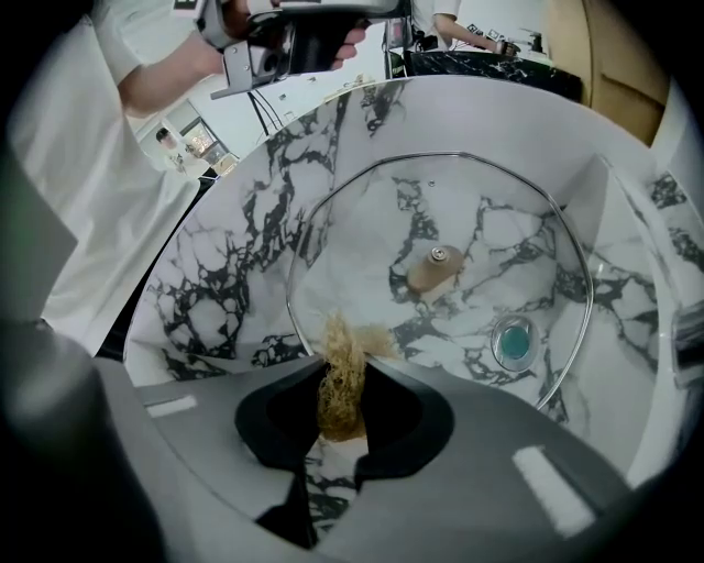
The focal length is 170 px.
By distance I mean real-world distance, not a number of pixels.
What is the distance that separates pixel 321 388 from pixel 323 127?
10.33 inches

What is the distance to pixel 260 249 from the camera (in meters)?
0.167

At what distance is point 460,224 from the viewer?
0.201 meters

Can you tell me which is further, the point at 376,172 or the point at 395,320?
the point at 376,172

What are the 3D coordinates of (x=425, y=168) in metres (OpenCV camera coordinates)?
(0.122, -0.175, 0.234)

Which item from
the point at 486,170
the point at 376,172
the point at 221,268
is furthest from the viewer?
the point at 376,172

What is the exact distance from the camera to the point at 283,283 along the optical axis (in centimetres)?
21.2

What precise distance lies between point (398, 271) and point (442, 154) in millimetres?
179

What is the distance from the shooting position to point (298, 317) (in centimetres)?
21.3

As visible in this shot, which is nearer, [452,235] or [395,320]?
[395,320]

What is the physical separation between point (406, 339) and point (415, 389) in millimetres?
109

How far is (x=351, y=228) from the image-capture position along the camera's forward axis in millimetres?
255

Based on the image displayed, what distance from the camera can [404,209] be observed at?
0.242 meters

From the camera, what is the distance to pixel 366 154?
243 millimetres

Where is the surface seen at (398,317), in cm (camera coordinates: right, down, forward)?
(5.3, 4.8, 17.8)

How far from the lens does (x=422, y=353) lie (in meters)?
0.154

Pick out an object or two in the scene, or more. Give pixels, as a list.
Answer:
- glass lid (462,276)

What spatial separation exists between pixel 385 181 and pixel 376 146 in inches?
2.57
